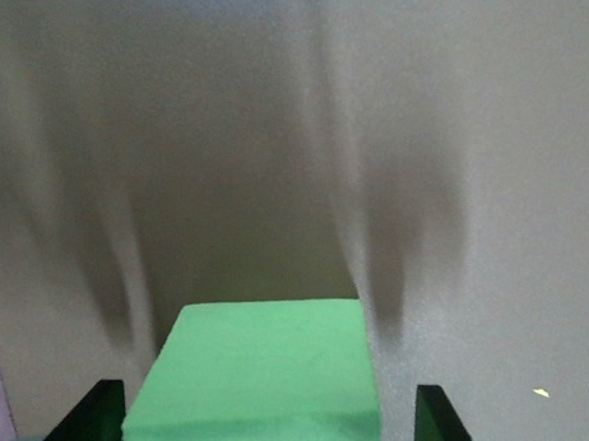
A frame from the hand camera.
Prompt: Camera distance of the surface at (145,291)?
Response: Close to 0.17 m.

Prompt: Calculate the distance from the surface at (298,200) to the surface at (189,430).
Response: It comes to 0.07 m.

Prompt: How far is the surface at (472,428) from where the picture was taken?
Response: It's roughly 0.18 m from the lens.

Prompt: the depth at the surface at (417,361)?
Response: Looks like 0.17 m.

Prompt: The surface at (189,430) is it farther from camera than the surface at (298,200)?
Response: no

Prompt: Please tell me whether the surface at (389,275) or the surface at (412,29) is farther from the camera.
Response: The surface at (389,275), it's more distant.

